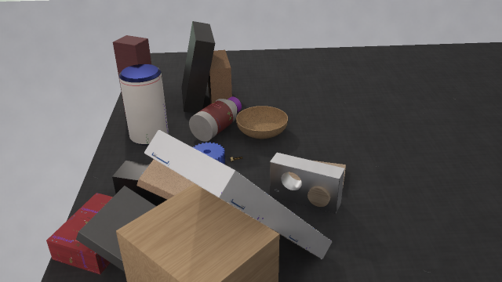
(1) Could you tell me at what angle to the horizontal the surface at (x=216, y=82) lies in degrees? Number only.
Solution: 90
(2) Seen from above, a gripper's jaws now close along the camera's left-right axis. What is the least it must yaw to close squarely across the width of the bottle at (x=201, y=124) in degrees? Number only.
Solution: 33
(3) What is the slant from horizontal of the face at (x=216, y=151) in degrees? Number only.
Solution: 0
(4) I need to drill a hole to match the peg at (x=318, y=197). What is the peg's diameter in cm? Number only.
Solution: 3.0
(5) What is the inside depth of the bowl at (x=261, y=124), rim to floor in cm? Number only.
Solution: 2.1
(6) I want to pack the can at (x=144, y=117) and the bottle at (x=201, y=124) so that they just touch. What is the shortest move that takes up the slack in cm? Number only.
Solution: 3.8
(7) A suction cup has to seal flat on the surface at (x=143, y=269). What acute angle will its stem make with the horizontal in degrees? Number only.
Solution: 0
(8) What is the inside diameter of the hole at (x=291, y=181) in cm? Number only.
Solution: 3.0
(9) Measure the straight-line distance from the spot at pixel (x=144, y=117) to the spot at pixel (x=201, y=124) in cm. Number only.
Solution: 9.2
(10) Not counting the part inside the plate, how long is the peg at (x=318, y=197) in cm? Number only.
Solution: 0.6
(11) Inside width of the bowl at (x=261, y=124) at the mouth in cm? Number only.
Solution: 8.5
